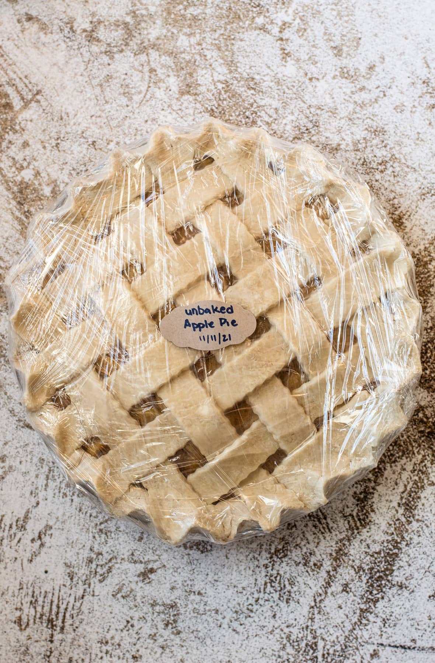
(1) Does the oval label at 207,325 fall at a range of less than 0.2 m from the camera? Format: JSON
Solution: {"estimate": false}
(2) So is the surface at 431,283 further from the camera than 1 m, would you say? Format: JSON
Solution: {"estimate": false}
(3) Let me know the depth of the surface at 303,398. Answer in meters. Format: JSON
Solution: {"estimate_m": 0.366}
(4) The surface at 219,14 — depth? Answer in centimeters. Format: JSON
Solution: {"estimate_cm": 50.1}
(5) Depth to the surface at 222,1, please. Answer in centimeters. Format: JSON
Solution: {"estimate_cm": 50.1}
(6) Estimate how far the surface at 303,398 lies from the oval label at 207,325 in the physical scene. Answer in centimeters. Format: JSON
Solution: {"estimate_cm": 7.6}
